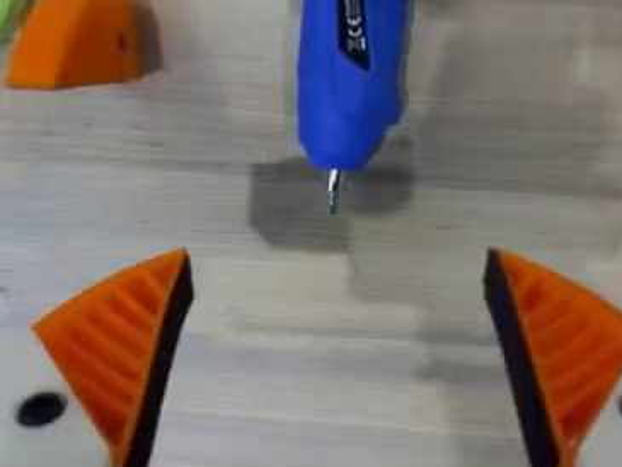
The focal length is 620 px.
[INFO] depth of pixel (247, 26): 308 millimetres.
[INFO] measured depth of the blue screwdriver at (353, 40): 264 millimetres.
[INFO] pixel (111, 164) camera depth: 335 millimetres.
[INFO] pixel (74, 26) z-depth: 250 millimetres.
